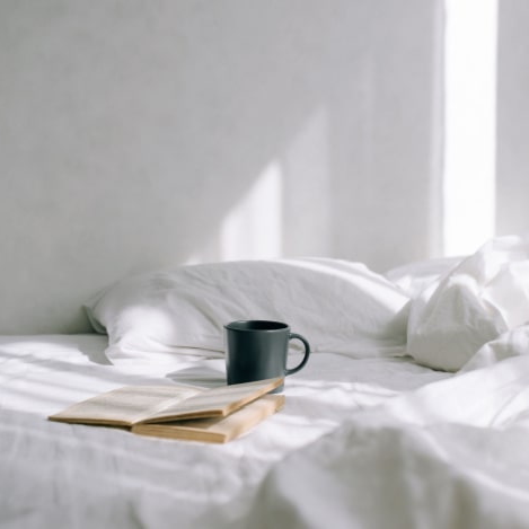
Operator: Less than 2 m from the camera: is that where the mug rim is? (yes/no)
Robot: yes
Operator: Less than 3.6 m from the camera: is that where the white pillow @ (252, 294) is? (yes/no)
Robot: yes
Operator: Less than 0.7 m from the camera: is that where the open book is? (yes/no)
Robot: no
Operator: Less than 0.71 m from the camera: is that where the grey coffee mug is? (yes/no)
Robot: no
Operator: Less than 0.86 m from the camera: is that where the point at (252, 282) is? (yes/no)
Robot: no
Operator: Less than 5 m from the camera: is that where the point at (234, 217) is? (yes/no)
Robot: yes
